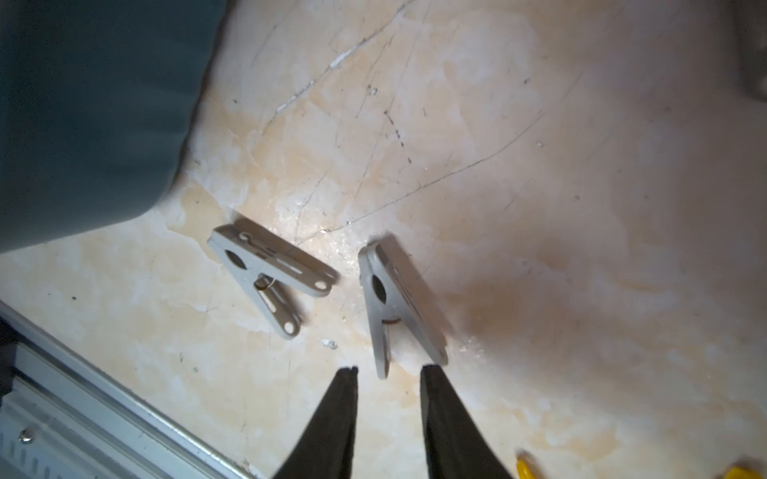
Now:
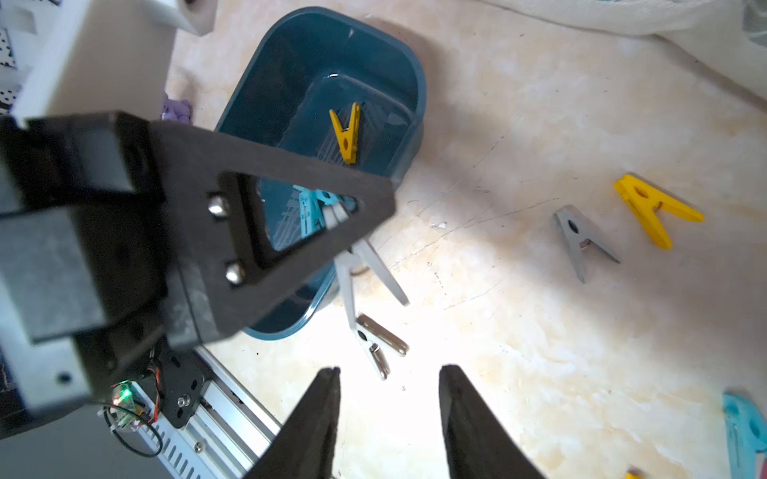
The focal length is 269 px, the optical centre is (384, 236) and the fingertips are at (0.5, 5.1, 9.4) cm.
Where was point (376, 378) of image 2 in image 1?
[277, 330]
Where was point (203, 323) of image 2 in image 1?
out of view
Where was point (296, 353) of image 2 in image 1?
[137, 294]
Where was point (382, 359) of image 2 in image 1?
[288, 300]
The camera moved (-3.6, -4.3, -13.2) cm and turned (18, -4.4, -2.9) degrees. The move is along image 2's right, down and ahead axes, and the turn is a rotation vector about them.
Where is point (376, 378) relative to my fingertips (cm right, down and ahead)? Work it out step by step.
Same point in image 1: (277, 330)
Lens distortion: small
Corrected for the turn = (277, 330) rotated by (-18, 4.4, 2.9) degrees = (276, 429)
Disparity in x = 276 - 376 = -100 px
Pixels from centre = 276 - 384 = -108 px
Depth = (focal length * move right - pixels from centre * move ahead) / disparity = (269 * (-3.6) - (-108) * (-13.2)) / (-100) = (-968.4 - 1425.6) / (-100) = -2394 / (-100) = 23.9 cm
Right of the camera: about -0.7 cm
Down from the camera: about 11.8 cm
From the fingertips = (right, down, depth) - fingertips = (-0.7, 11.8, 23.9) - (0.5, 5.1, 9.4) = (-1.2, 6.7, 14.5) cm
Between the fingers? no
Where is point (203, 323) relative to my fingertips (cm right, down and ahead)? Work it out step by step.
Same point in image 1: out of view, so can't triangulate
Estimated depth: about 8.5 cm
Right of the camera: about -5.7 cm
Down from the camera: about 2.6 cm
From the fingertips = (right, down, depth) - fingertips = (-5.7, 2.6, 8.5) - (0.5, 5.1, 9.4) = (-6.2, -2.5, -0.9) cm
Between the fingers? no
